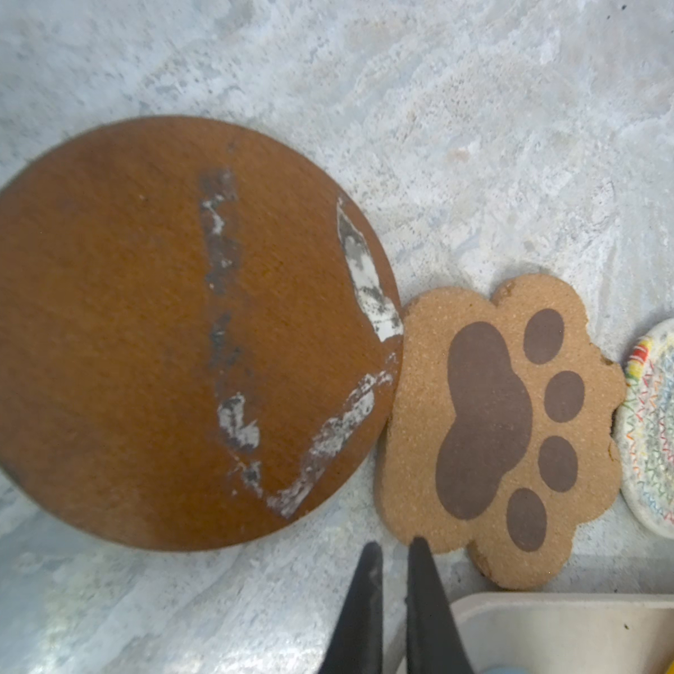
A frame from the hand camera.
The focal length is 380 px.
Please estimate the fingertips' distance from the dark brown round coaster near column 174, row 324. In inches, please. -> Estimated at 3.1 inches.
